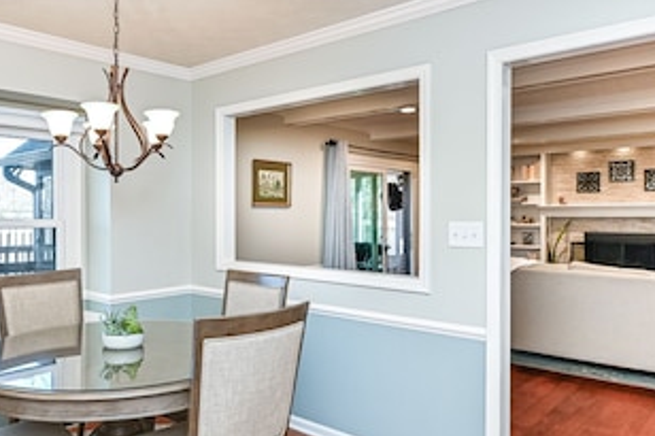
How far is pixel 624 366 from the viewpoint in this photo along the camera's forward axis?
4713mm

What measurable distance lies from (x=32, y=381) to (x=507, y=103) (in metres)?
2.37

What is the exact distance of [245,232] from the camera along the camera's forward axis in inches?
216

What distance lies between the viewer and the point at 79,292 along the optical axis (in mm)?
3208

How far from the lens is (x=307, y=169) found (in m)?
6.32

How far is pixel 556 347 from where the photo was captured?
496 cm

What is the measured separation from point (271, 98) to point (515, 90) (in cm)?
228

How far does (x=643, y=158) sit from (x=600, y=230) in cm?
106

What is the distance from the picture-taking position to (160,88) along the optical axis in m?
4.01

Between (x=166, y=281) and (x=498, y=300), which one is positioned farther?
(x=166, y=281)

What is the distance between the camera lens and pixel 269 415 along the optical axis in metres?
2.05

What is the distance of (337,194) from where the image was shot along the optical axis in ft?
21.7

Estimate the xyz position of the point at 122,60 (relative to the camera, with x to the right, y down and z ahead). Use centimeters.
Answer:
(-138, -105, 376)

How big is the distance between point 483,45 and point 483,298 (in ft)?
3.91

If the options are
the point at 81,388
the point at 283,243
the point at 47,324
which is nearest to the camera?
the point at 81,388

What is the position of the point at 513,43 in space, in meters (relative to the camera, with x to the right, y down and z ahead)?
(0.83, -0.79, 2.74)

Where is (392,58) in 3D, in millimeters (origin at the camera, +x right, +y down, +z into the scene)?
(327, -850, 3152)

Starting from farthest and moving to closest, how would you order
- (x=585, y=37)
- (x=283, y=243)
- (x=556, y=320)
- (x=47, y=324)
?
1. (x=283, y=243)
2. (x=556, y=320)
3. (x=47, y=324)
4. (x=585, y=37)

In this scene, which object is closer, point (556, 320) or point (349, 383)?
point (349, 383)

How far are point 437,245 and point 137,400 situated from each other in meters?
1.64

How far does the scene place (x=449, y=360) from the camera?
296 cm

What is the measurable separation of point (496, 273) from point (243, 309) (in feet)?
4.31

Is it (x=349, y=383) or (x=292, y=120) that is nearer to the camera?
(x=349, y=383)
